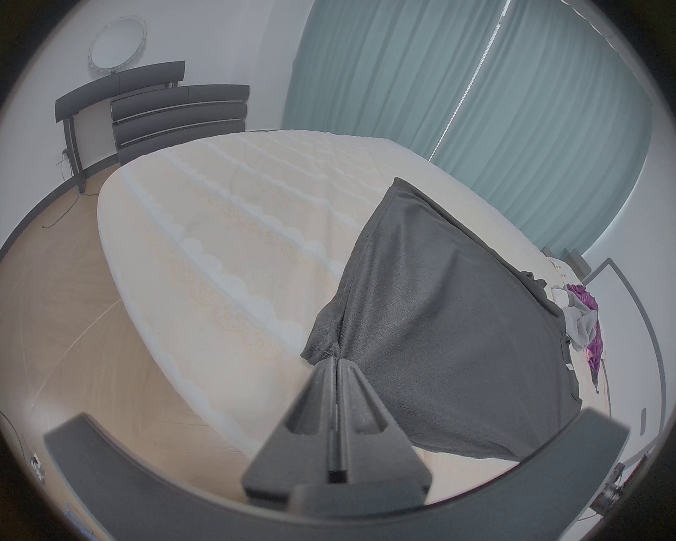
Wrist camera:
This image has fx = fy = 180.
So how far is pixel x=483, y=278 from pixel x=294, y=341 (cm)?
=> 29.2 cm
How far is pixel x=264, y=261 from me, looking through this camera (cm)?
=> 15.0 cm
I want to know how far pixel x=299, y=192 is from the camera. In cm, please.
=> 23.8 cm
